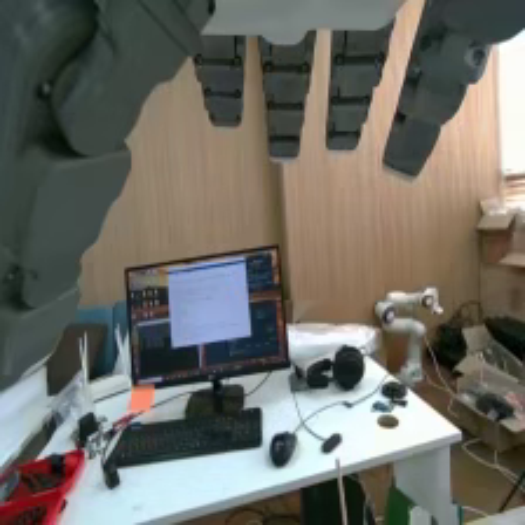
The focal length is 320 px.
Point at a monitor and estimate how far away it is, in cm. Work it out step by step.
Pixel: (214, 317)
Edges: (129, 325), (283, 309)
Apparent size = sqrt((283 - 129)^2 + (325 - 309)^2) = 155 px
True size: about 52.5 cm
Distance = focal length * true size / apparent size = 320 * 52.5 / 155 = 108.4 cm
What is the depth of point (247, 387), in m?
1.194
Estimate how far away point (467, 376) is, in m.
2.084
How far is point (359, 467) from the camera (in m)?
0.785
